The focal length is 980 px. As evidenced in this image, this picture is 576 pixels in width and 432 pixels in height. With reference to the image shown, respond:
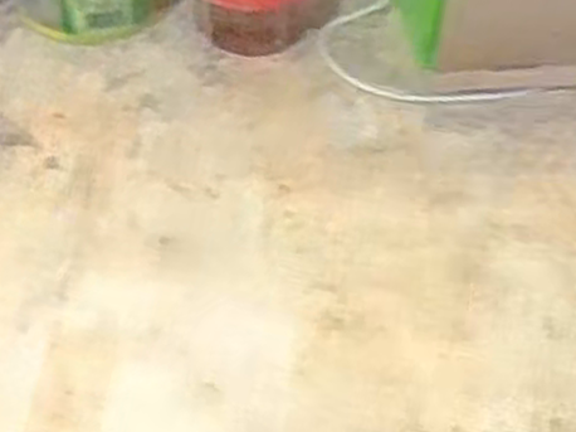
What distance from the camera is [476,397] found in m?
0.62

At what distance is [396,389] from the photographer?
2.029 ft

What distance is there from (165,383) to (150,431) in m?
0.04

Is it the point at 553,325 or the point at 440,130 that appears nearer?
the point at 553,325

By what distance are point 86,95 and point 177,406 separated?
0.944ft

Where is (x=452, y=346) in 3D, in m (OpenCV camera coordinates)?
(0.106, 0.085, 0.637)

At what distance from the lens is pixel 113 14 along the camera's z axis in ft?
2.59

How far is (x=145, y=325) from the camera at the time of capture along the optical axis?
2.076ft

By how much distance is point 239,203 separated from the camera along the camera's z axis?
27.47 inches

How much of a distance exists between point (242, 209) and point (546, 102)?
256mm

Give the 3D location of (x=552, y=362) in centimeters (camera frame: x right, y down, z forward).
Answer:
(16.9, 9.4, 63.2)

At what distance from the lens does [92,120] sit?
75.3 cm

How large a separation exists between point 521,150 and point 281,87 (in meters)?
0.19

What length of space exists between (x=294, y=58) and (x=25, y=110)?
21.8cm

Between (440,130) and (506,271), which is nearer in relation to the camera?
(506,271)

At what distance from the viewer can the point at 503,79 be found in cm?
75.8

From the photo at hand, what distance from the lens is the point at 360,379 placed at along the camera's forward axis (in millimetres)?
620

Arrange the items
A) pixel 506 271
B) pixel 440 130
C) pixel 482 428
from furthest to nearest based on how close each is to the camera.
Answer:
pixel 440 130 > pixel 506 271 > pixel 482 428

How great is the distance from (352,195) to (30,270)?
0.761 ft

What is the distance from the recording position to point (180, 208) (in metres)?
0.70

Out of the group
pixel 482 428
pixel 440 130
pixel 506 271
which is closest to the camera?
pixel 482 428

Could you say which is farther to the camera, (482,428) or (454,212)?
(454,212)

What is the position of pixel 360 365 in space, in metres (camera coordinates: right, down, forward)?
(0.046, 0.096, 0.627)
